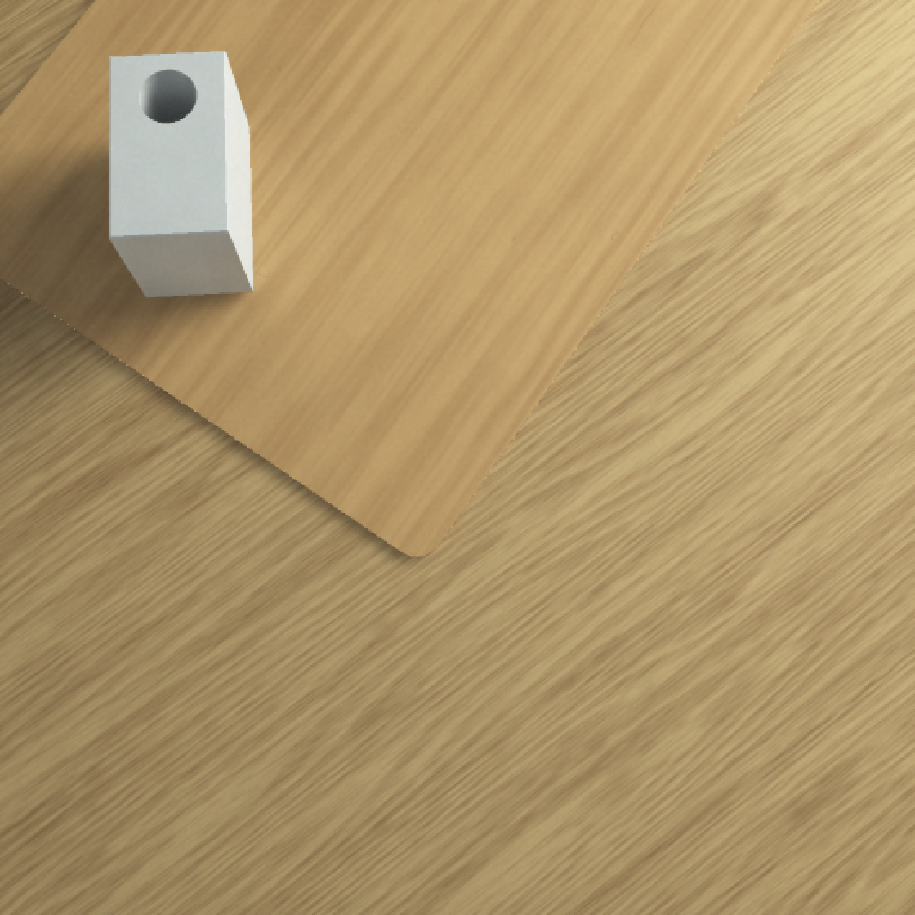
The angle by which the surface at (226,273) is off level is 90 degrees.
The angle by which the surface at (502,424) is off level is 0 degrees.
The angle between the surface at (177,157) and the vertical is 90 degrees.
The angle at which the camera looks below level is 77 degrees.
